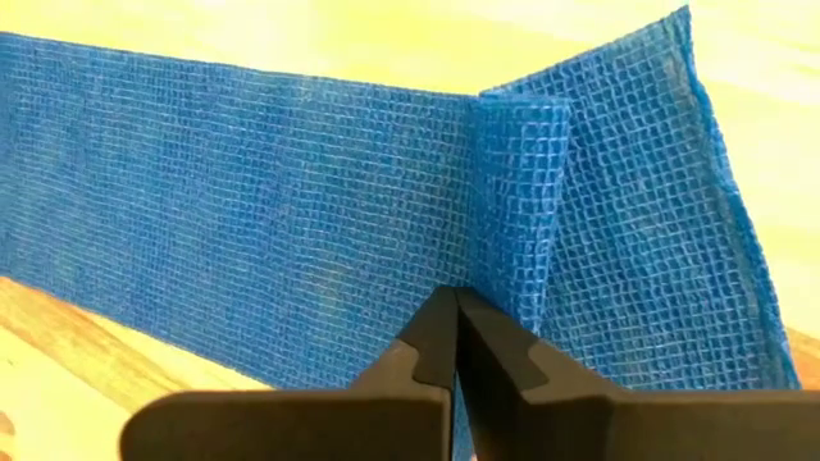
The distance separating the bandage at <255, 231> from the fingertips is 71mm.
